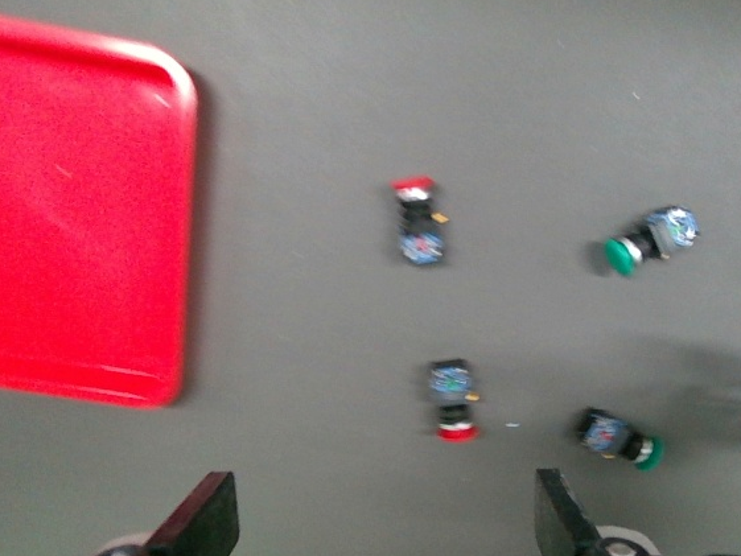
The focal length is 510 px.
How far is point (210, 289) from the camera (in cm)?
50.4
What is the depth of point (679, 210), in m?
0.458
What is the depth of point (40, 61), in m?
0.451
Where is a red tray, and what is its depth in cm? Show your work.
Location: (94, 110)
Opposite edges: (95, 34), (95, 400)
Apparent size = 400 - 34 = 366 px
Actual size ≈ 33.8 cm
Distance from the camera = focal length · actual size / apparent size = 510 · 33.8 / 366 = 47.1 cm
